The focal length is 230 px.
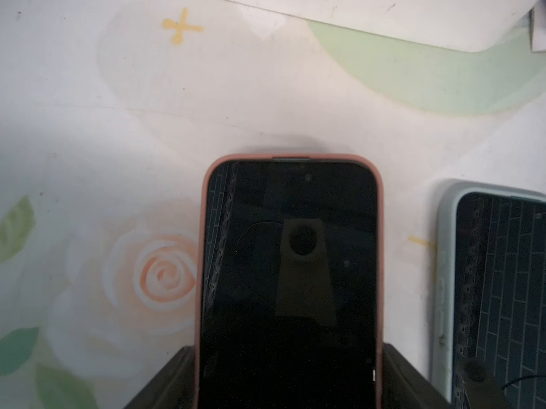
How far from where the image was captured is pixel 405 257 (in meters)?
0.110

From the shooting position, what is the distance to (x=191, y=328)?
106 mm

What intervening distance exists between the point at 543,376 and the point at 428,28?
0.169 metres

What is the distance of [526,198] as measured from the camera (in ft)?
0.356

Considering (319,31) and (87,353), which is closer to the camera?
(87,353)

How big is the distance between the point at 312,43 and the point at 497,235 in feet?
0.449

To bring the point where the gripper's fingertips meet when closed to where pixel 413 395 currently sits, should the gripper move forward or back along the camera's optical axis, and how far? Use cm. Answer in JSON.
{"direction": "back", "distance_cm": 3.1}

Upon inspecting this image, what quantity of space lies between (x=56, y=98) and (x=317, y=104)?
0.451 feet

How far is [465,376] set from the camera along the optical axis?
90mm

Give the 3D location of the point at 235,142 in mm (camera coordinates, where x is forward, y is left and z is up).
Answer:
(124, 19, 30)

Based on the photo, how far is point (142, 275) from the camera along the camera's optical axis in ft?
0.364

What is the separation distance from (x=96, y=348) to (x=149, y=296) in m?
0.031

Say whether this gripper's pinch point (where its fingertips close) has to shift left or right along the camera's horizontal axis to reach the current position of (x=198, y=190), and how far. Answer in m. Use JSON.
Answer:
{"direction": "left", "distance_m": 0.043}

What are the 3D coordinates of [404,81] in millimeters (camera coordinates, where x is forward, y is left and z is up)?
(130, -75, 65)

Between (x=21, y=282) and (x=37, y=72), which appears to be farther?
(x=37, y=72)

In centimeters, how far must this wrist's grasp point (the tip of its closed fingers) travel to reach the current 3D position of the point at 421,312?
6.9

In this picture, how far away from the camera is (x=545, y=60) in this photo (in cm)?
13.3

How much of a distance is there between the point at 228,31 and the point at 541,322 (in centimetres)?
21.3

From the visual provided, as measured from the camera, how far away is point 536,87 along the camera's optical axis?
13.0cm

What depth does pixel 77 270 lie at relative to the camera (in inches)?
4.40

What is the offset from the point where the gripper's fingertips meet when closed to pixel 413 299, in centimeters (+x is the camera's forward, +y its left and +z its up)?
(1.4, -6.3, 1.2)

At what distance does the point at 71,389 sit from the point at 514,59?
282 mm

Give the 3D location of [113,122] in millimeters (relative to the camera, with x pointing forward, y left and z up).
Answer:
(127, 83, 40)

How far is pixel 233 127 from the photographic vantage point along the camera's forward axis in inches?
4.96

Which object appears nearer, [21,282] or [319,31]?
[21,282]
